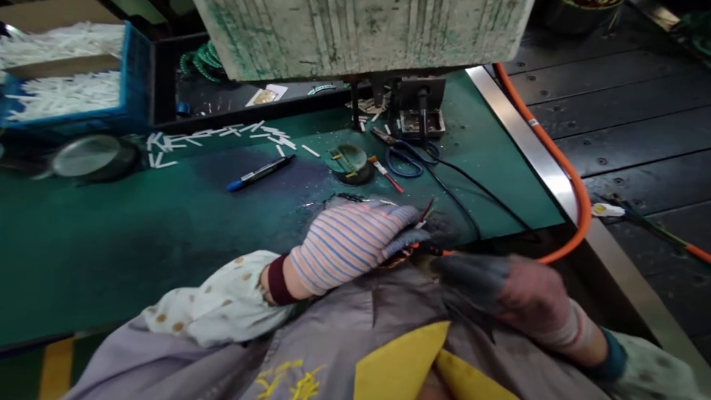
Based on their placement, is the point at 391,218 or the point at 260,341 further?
the point at 260,341

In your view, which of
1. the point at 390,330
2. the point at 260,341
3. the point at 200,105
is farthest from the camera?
the point at 200,105

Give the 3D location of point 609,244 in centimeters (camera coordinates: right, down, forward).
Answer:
(38.3, 8.8, 33.3)

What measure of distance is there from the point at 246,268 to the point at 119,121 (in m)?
0.41

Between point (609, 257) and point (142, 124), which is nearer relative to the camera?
point (609, 257)

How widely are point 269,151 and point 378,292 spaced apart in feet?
1.16

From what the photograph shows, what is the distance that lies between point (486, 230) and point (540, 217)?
8.8cm

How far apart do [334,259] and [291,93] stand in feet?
1.45

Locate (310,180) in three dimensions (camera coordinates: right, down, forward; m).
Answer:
(-0.076, -0.047, 0.407)

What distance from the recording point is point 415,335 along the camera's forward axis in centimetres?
19.4

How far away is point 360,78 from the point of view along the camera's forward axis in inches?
11.55

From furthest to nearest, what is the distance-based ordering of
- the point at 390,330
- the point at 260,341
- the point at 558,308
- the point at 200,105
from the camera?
the point at 200,105
the point at 260,341
the point at 390,330
the point at 558,308

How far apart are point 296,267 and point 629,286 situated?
46.0 cm

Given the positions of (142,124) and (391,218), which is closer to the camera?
(391,218)

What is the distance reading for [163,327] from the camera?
261 mm

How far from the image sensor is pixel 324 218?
0.775 feet

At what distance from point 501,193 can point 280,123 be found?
16.88 inches

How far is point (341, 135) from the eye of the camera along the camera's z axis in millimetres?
424

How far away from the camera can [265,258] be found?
286 mm

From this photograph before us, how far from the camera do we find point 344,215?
0.23 metres

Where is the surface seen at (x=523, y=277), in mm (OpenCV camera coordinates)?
(144, 87, 197)

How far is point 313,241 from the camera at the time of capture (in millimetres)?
233

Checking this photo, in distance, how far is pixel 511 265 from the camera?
210mm
